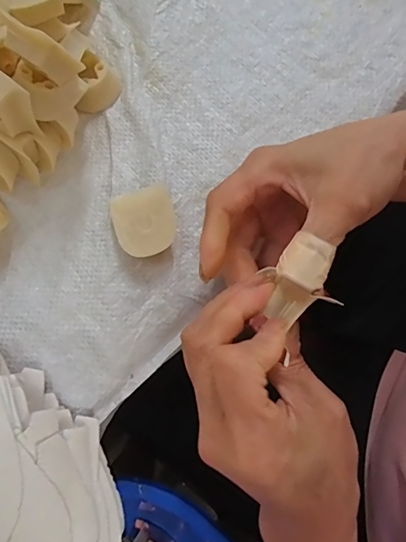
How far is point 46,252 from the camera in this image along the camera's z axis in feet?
0.908

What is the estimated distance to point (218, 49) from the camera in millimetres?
305

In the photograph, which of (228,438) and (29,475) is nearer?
(228,438)

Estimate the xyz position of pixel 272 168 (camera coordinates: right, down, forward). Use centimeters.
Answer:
(3.5, -5.2, 20.9)

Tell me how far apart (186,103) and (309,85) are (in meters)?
0.091

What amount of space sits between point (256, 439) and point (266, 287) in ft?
0.223

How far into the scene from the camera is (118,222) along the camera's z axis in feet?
0.860

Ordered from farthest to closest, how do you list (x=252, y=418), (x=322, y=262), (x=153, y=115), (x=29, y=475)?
(x=153, y=115)
(x=29, y=475)
(x=322, y=262)
(x=252, y=418)

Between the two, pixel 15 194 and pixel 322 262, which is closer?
pixel 322 262

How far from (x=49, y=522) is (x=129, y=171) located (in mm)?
220

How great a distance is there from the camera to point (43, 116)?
239 mm

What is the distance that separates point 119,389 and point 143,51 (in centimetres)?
24.3

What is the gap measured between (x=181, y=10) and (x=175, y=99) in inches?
2.86

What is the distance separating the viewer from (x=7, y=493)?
225mm

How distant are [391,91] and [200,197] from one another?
6.34 inches

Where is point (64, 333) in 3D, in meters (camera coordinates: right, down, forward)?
(-0.090, 0.040, 0.265)

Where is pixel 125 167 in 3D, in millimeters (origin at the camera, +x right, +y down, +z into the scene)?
(-55, -73, 287)

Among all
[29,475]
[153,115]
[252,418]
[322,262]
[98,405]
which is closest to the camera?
[252,418]

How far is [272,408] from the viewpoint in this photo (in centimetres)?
17.0

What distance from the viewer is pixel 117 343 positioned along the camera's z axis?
265 mm

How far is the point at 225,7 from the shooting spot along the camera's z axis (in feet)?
1.012

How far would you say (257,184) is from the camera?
210 mm
